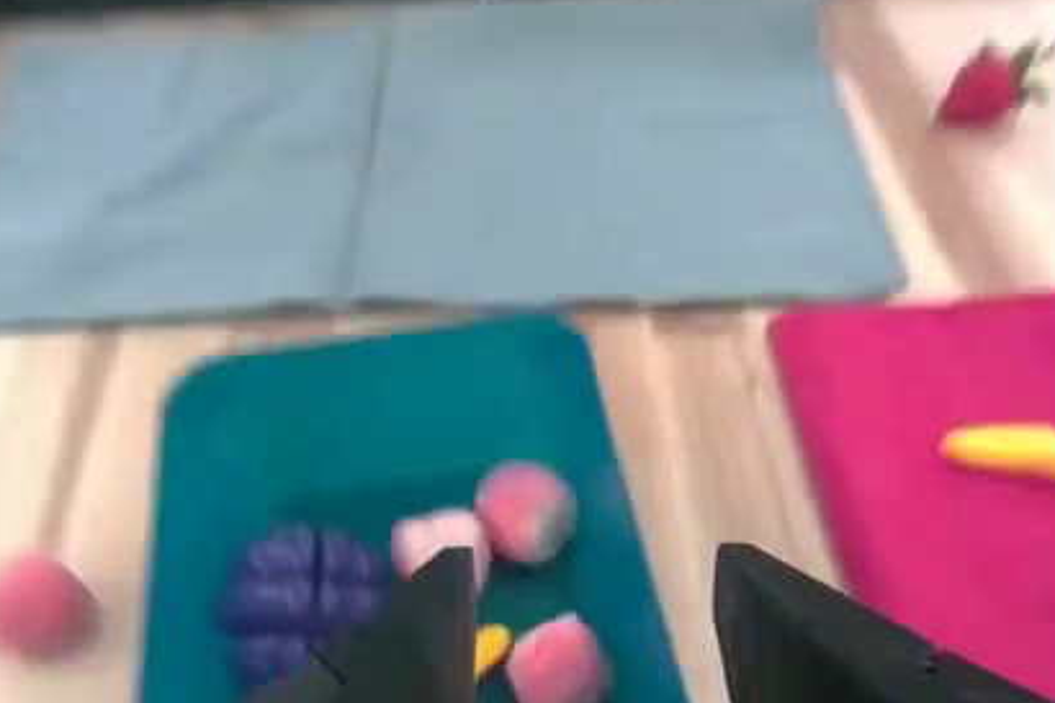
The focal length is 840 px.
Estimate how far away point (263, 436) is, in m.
0.271
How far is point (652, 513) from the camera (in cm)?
29.1
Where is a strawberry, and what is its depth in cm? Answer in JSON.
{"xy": [991, 88], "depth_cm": 40.0}
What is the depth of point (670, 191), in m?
0.385
